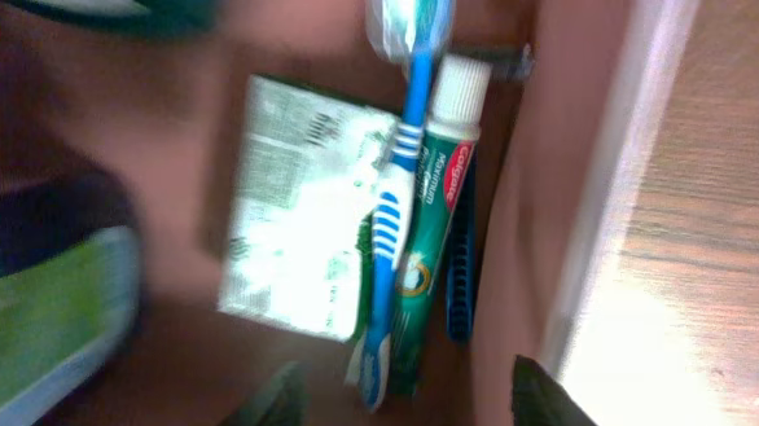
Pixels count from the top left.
right of the claw: the teal toothpaste tube near <451, 137>? True or false? true
Tell me whether the jaws would still fall short of the teal toothpaste tube near <451, 137> once pushed 4 in along their axis. True or false? false
